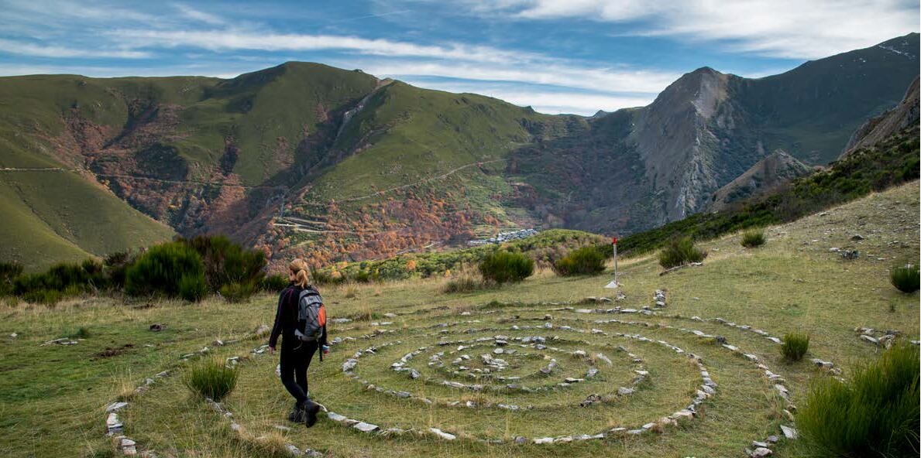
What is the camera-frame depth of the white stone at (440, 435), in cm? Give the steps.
Edge pixels: (428, 428), (456, 439)
True size across the view ≈ 33.1 cm
Apparent size = √((456 - 428)² + (439 - 428)²) = 30 px
Focal length ≈ 600 px
Distance from the camera = focal length · true size / apparent size = 600 · 33.1 / 30 = 662.0 cm
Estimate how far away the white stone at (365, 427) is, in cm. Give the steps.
Edge pixels: (353, 424), (377, 430)
True size across the view ≈ 28.2 cm
Apparent size = √((377 - 353)² + (430 - 424)²) = 25 px
Distance from the camera = focal length · true size / apparent size = 600 · 28.2 / 25 = 676.8 cm
